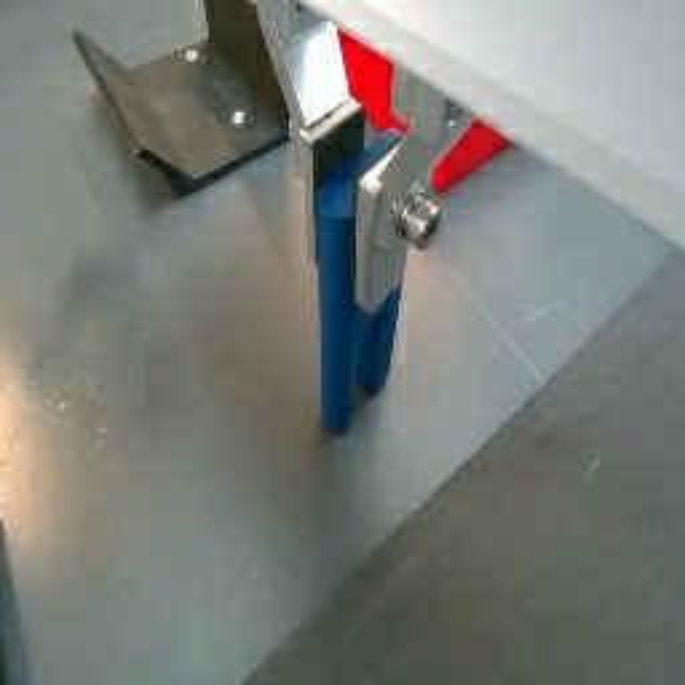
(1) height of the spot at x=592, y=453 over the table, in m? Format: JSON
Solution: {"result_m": 0.043}
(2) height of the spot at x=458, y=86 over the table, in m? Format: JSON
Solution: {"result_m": 0.147}
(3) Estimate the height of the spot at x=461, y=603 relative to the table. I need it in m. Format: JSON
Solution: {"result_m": 0.043}
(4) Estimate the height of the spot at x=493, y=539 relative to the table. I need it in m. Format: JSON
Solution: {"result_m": 0.038}
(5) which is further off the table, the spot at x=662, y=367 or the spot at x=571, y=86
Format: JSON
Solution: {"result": "spot at x=571, y=86"}
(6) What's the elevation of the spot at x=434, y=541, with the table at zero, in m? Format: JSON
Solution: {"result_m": 0.022}
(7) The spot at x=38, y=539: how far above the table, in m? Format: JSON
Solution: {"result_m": 0.000}
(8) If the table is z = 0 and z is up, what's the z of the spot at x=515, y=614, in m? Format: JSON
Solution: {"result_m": 0.056}
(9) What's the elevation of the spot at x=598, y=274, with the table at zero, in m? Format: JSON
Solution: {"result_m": 0.000}
